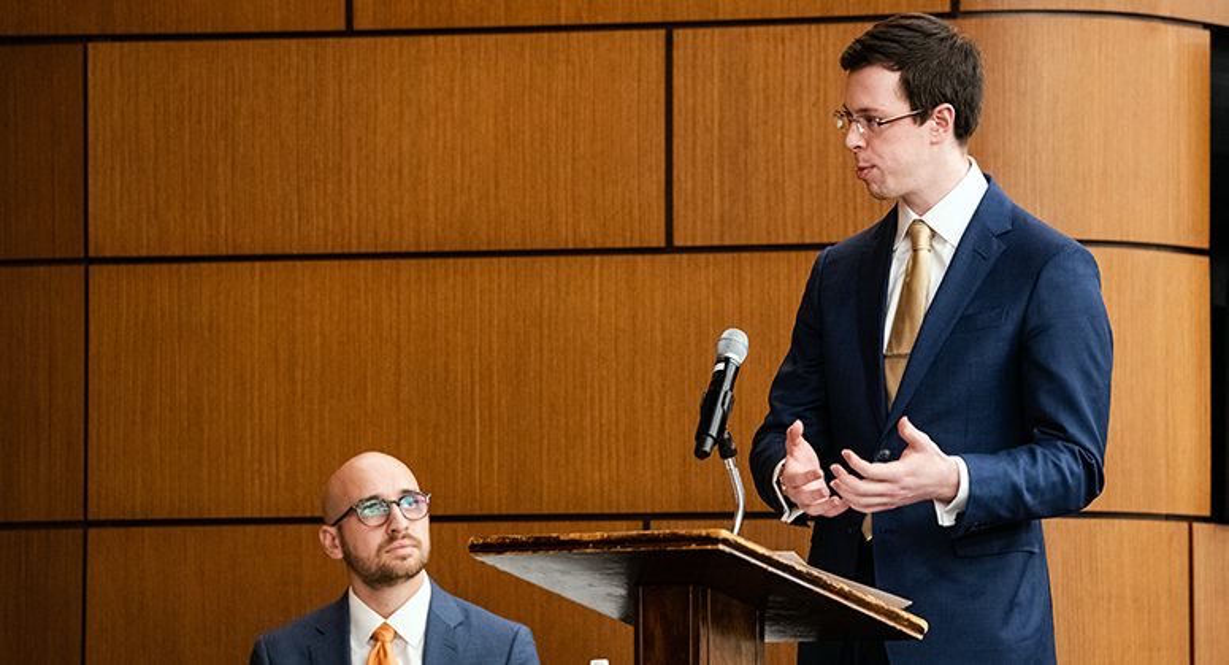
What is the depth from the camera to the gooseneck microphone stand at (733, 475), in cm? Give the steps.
Edge pixels: (724, 431), (740, 532)
Actual span parallel to the image plane ≈ 14.1 cm
Apparent span = √((740 - 724)² + (532 - 431)²) = 102 px
Focal length ≈ 4600 px
Distance from the camera = focal length × actual span / apparent span = 4600 × 14.1 / 102 = 635.9 cm
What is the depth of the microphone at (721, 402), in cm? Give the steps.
Edge pixels: (737, 328), (721, 458)
Actual span parallel to the image plane ≈ 18.0 cm
Apparent span = √((737 - 721)² + (458 - 328)²) = 131 px
Distance from the camera = focal length × actual span / apparent span = 4600 × 18.0 / 131 = 632.1 cm
